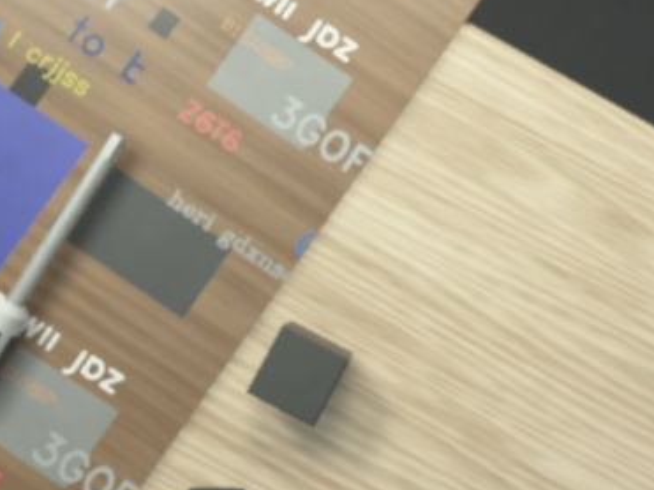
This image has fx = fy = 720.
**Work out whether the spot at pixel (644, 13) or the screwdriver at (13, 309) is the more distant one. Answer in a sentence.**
The spot at pixel (644, 13) is the more distant one.

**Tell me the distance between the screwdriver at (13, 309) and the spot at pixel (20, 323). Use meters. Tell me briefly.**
Roughly 0.006 meters in a straight line.

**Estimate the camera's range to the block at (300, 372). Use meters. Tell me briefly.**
Around 0.267 meters.

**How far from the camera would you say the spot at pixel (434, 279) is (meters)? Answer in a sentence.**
The spot at pixel (434, 279) sits about 0.292 meters away.

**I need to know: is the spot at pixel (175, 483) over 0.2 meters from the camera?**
Yes.

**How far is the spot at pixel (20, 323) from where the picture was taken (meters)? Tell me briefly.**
Depth: 0.293 meters.

